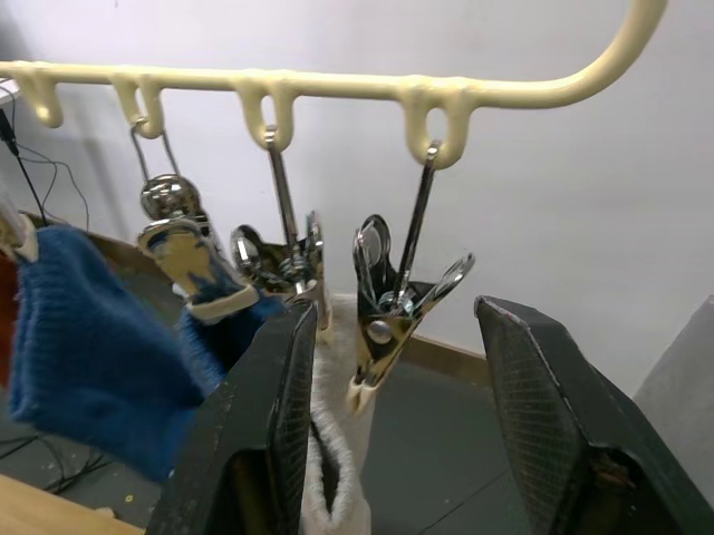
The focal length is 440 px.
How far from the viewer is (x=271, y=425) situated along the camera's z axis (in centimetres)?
6.3

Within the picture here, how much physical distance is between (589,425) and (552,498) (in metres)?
0.015

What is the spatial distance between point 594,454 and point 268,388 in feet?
0.159

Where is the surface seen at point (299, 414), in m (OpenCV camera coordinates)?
(-0.010, 0.026, 0.076)

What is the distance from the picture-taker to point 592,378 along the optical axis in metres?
0.069

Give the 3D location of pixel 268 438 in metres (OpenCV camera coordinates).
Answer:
(-0.012, 0.024, 0.061)

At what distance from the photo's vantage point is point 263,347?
7.9 cm

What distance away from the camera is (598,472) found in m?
0.061

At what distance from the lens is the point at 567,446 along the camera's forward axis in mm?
64

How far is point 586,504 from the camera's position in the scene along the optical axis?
63mm

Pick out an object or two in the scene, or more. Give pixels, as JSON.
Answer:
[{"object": "bare end clip", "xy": [392, 301]}]

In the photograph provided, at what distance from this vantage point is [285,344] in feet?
0.260

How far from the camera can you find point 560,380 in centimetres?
6.8
